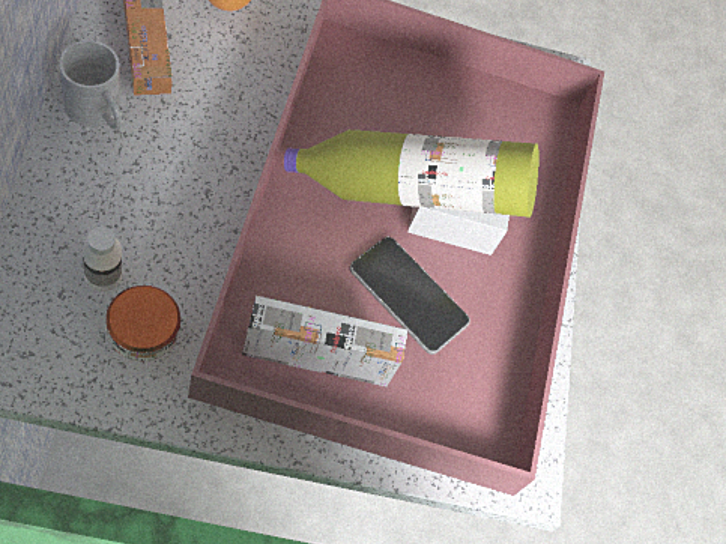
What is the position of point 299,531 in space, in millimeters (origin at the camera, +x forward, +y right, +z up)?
(2143, -126, -517)

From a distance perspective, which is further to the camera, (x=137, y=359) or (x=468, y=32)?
(x=468, y=32)

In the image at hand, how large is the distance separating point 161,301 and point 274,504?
3.295ft

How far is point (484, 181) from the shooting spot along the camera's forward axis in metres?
1.253

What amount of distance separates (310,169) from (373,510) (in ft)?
3.469

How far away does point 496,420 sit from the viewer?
51.31 inches

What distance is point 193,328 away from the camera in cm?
128.2

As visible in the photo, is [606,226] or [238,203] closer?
[238,203]

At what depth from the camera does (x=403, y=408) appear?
128.7cm

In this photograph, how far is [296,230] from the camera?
1364mm

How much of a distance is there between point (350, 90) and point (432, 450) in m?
0.534

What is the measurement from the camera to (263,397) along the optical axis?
1184mm

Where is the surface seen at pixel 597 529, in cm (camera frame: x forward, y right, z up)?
(226.5, 49.5, -54.4)

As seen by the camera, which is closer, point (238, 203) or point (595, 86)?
point (238, 203)

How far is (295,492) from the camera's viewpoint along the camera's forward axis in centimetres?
217.6

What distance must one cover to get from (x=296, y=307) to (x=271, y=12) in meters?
0.503

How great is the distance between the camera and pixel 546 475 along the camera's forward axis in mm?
1287
